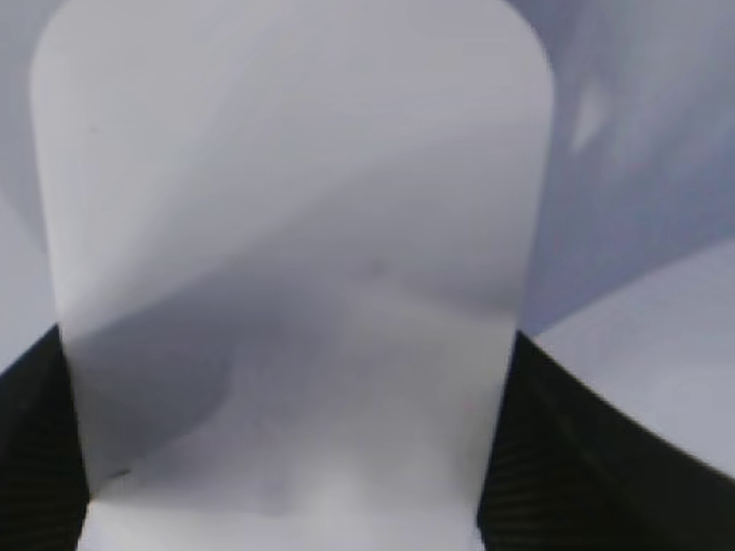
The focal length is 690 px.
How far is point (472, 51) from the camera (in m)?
0.08
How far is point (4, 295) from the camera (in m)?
0.14
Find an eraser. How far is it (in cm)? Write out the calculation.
Pixel: (296, 204)
Endpoints: (51, 267), (526, 267)
Size in the image = 526 − 51 = 475 px
Actual size ≈ 6.2 cm
Distance from the camera = focal length × actual size ÷ size in the image = 690 × 6.2 ÷ 475 = 9.0 cm
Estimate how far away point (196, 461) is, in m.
0.10
